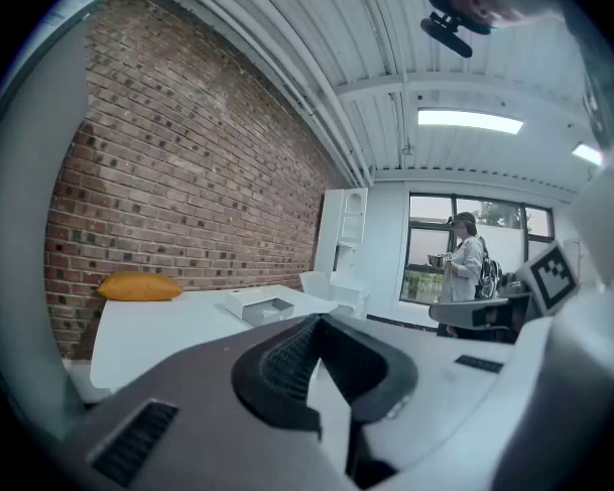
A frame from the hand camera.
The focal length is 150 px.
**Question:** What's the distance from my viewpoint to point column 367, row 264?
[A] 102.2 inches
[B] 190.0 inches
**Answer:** A

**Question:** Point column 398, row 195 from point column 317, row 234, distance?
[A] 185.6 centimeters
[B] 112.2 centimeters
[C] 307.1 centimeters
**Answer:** A

